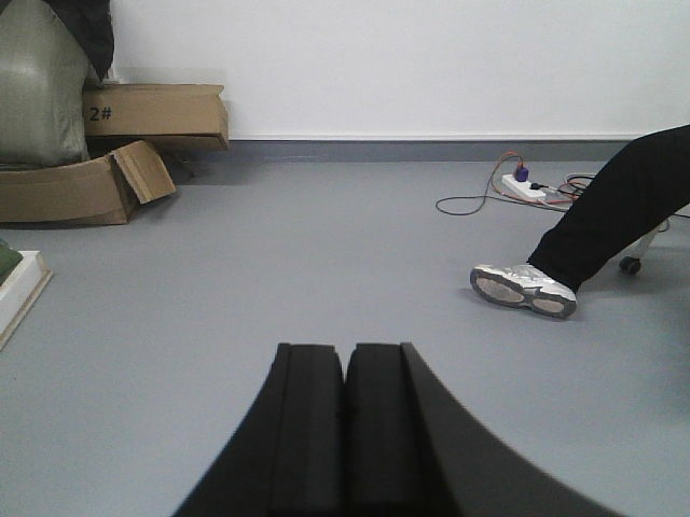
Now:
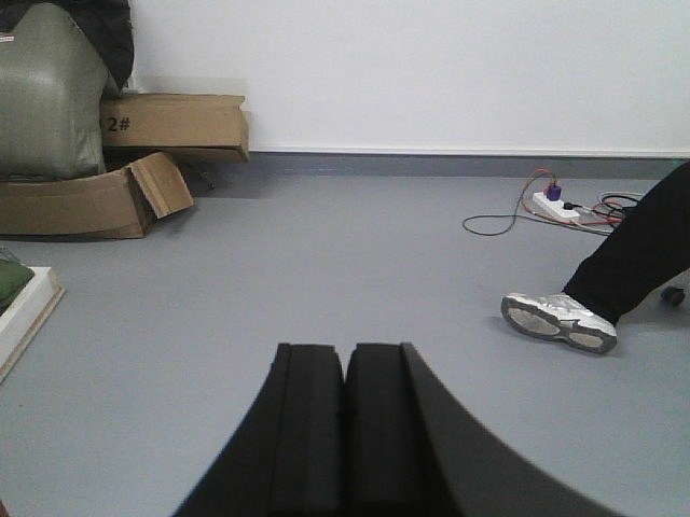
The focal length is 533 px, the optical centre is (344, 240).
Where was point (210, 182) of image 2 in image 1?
[192, 170]
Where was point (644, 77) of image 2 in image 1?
[604, 62]
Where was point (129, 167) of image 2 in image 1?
[112, 154]
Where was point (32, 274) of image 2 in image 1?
[21, 257]
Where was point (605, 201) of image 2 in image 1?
[570, 182]
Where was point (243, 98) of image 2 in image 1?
[221, 87]
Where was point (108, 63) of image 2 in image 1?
[89, 54]
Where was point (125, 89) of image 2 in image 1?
[106, 80]
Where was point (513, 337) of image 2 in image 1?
[482, 306]
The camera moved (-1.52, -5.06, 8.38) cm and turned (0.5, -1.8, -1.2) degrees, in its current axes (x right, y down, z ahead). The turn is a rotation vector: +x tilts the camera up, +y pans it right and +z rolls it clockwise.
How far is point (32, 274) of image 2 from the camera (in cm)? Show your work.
In image 1: (21, 257)
Lens distortion: small
Corrected for the turn = (21, 257) rotated by (-0.5, 1.8, 1.2) degrees = (43, 255)
Shift in y = 255 - 274 = -19 px
Pixels from centre = 255 - 240 = 15 px
Depth = (focal length × move down - pixels from centre × move ahead) / shift = (533 × (-5.06) - 15 × 8.38) / (-19) = (-2696.98 - 125.7) / (-19) = -2822.68 / (-19) = 148.6 cm
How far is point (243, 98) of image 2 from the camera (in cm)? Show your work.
In image 1: (221, 87)
Lens distortion: small
Corrected for the turn = (221, 87) rotated by (-0.5, 1.8, 1.2) degrees = (242, 91)
Shift in y = 91 - 98 = -7 px, too small to triangulate
Depth by eye ≈ 210.0 cm
